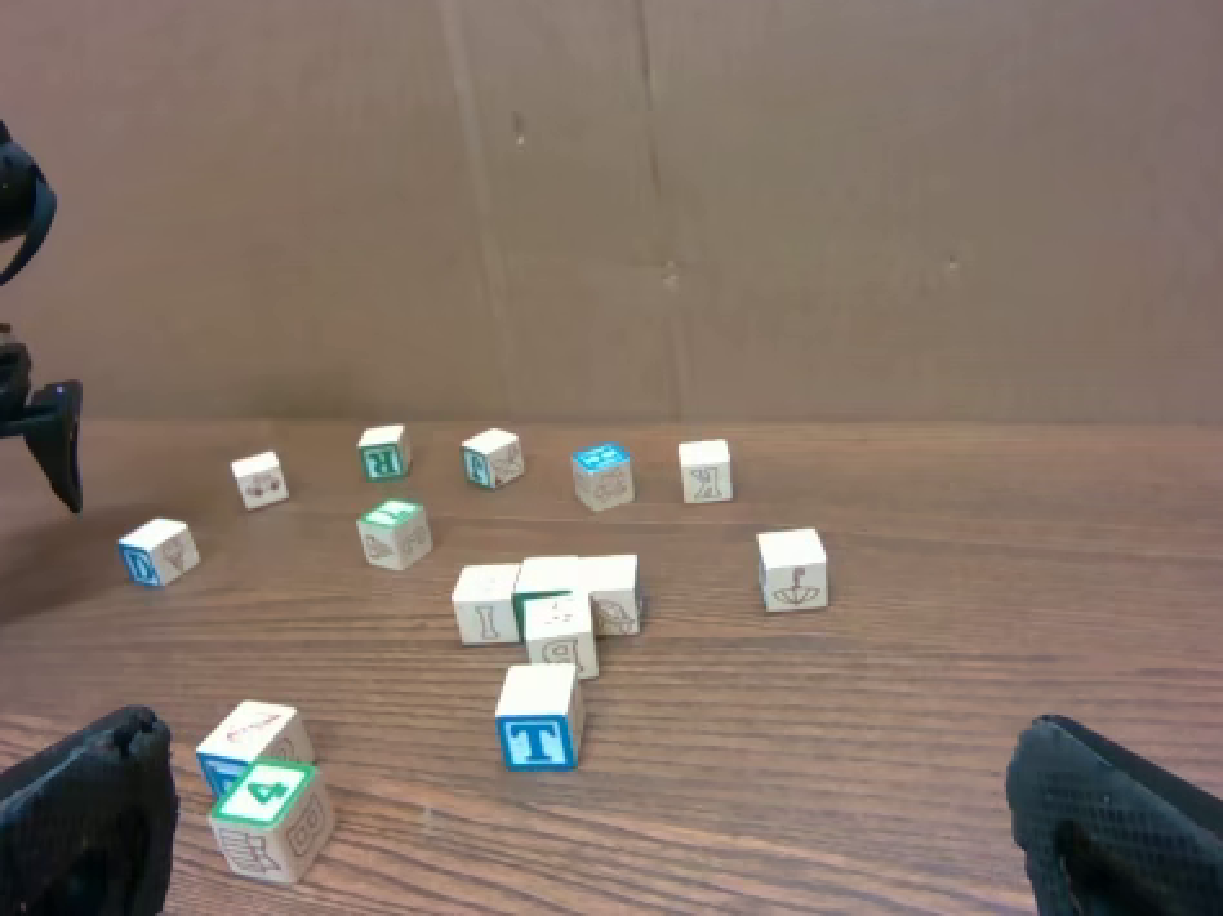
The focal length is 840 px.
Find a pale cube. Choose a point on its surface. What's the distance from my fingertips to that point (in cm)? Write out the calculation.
Where the fingertips would meet: at (609, 756), depth ≈ 9.5 cm
Pale cube: at (158, 545), depth ≈ 50.9 cm
Forward = object depth - fingertip depth = 50.9 - 9.5 = 41.4 cm
Right of the fingertips ≈ -27.7 cm
Down from the fingertips ≈ 2.5 cm
Distance = √(forward² + right² + down²) = √(41.4² + (-27.7)² + 2.5²) = 49.9 cm
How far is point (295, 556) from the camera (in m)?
0.532
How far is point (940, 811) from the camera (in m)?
0.301
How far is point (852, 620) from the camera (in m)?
0.406
